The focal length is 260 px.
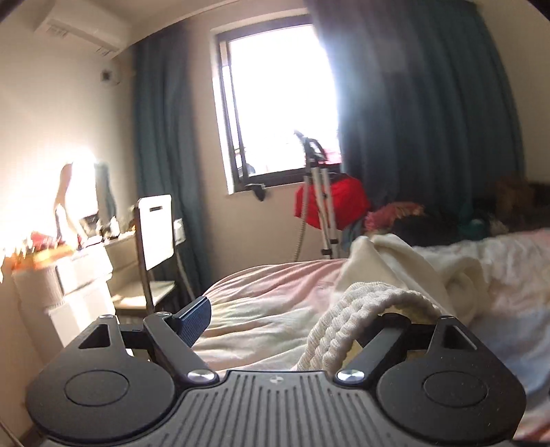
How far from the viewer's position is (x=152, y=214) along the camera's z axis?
1.217 metres

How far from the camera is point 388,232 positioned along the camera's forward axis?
118.9 centimetres

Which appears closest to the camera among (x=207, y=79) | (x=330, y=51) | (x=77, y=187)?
(x=77, y=187)

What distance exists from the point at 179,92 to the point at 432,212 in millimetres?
1932

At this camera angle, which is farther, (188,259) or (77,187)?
(188,259)

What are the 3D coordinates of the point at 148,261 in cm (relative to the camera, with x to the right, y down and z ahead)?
(-66.3, 10.3, 118.9)

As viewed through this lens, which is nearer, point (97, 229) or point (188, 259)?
point (97, 229)

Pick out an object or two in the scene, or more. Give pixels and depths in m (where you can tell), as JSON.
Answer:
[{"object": "window", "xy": [275, 103]}, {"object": "red bag", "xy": [344, 199], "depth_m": 1.326}, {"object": "white chair", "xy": [156, 233], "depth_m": 1.273}]

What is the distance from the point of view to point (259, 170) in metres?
1.887

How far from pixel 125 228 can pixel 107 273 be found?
0.562m

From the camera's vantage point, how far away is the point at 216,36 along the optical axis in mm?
1624

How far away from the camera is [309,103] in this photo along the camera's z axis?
1671 millimetres

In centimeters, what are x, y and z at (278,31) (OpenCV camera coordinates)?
(0.2, -169.0, 156.1)

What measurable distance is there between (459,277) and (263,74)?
6.406ft

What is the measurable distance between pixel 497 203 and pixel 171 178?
95.51 inches

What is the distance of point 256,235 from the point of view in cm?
181.4

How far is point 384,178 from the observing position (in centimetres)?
148.7

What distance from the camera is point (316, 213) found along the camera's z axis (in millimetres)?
1346
